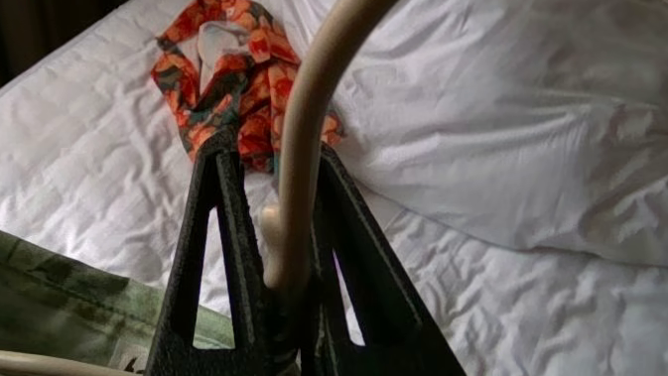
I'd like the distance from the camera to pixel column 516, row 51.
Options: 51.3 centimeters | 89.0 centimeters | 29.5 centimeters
89.0 centimeters
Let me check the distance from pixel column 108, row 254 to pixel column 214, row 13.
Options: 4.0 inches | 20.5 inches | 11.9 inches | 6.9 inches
20.5 inches
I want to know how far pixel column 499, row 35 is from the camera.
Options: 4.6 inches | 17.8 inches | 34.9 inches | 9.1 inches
34.9 inches
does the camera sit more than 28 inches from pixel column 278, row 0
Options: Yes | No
Yes
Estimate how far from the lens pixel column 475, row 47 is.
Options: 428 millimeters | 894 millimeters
894 millimeters
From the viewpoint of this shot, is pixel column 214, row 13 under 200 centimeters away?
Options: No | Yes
Yes
